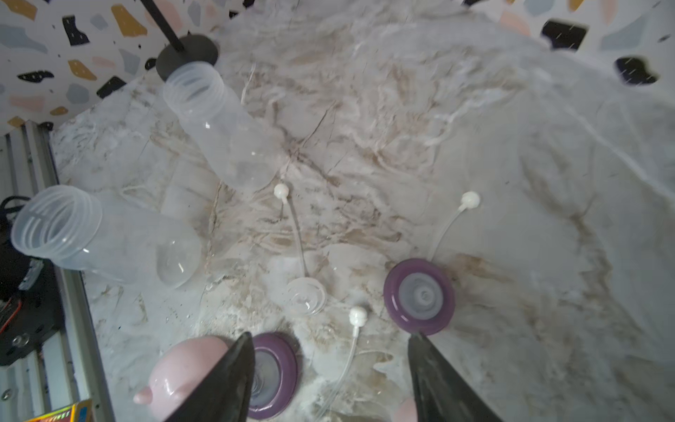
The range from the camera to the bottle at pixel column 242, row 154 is 0.265 meters.
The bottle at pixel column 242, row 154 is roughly 0.058 meters across.
